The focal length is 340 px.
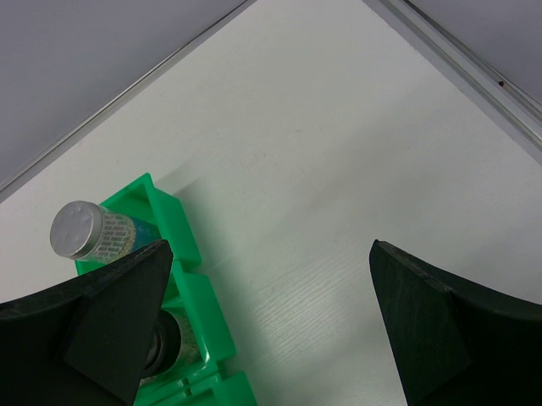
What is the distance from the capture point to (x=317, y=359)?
0.362 meters

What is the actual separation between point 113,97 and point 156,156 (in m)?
0.173

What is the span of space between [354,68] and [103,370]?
17.67 inches

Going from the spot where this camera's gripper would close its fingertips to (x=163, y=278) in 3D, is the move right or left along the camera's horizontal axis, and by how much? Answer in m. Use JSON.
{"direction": "left", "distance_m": 0.044}

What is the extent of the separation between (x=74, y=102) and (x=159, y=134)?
178mm

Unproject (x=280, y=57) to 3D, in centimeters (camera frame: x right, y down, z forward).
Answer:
(1.9, -21.3, 48.9)

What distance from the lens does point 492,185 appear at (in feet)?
1.156

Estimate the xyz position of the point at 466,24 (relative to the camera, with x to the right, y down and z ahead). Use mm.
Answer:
(252, -226, 419)

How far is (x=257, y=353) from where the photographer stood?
15.15 inches

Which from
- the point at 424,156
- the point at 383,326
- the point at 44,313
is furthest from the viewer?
the point at 424,156

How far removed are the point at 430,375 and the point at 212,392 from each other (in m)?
0.302

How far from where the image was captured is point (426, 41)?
1.465 feet

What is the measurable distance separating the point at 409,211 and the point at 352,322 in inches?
5.42

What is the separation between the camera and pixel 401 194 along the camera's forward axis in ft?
1.248

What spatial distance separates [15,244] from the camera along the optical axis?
56.5 centimetres

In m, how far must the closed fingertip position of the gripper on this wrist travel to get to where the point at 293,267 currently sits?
0.258

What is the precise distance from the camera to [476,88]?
41.0 centimetres

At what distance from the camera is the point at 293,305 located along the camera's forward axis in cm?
38.6

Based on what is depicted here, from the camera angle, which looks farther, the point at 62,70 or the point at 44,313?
the point at 62,70

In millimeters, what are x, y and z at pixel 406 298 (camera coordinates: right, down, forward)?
(45, 31, 108)

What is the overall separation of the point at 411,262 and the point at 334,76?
39.3cm

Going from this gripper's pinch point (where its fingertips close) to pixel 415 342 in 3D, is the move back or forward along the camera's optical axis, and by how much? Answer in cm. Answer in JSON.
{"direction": "back", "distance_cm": 4.8}

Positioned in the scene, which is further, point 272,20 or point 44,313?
point 272,20

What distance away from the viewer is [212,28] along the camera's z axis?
560mm

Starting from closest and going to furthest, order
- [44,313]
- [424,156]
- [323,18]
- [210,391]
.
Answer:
[44,313] → [210,391] → [424,156] → [323,18]

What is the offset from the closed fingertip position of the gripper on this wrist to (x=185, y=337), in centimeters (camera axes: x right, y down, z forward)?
(-8.3, 11.5, 18.3)

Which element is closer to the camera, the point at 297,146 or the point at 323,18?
the point at 297,146
